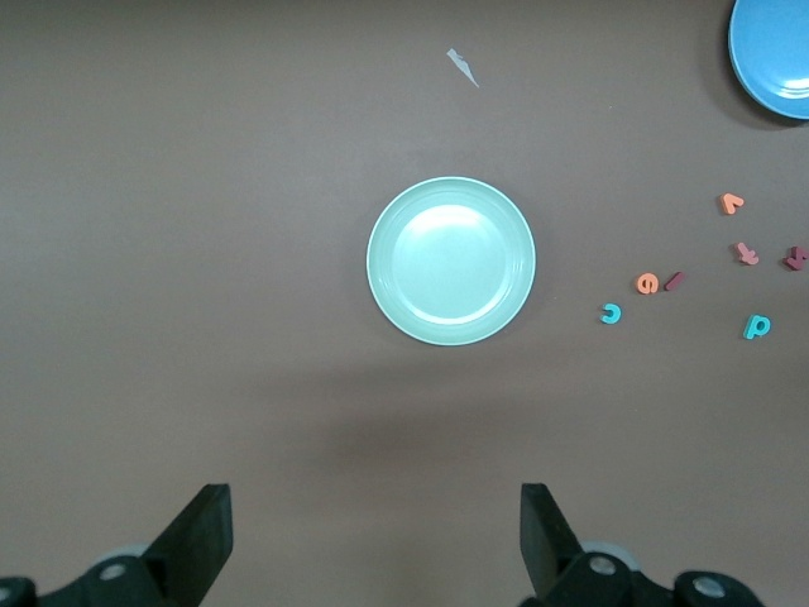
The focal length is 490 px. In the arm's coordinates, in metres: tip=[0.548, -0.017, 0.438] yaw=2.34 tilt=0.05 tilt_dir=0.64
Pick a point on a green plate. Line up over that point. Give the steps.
Green plate: at (450, 247)
Spot straight below the gripper: (402, 310)
Offset right in the picture ≈ 0.059 m
Offset up in the picture ≈ 0.074 m
Picture right, in the arm's axes = (cos(yaw), sin(yaw)) = (cos(2.34), sin(2.34)) = (-0.696, 0.718)
Picture up, in the arm's axes = (-sin(yaw), cos(yaw)) = (-0.718, -0.696)
Move = offset right * picture right + offset up * picture up = 0.059 * (-0.696, 0.718) + 0.074 * (-0.718, -0.696) = (-0.094, -0.009) m
New position = tip + move = (0.548, -0.017) + (-0.094, -0.009) = (0.454, -0.026) m
Distance to move = sqrt((-0.094)^2 + (-0.009)^2) = 0.094 m
Lined up to begin with (within 0.02 m)? 0.094 >= 0.02, so no
